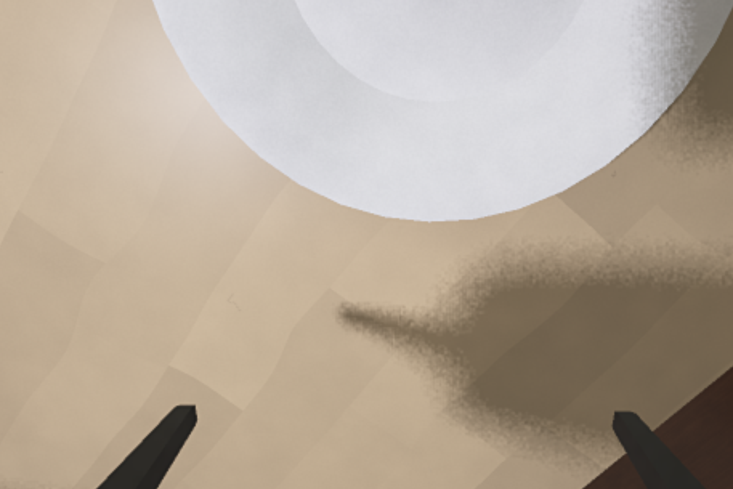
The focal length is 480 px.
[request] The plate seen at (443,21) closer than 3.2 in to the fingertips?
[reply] no
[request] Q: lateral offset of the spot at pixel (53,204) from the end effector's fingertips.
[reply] left by 12.5 cm
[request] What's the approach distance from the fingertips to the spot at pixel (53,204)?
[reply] 6.8 cm
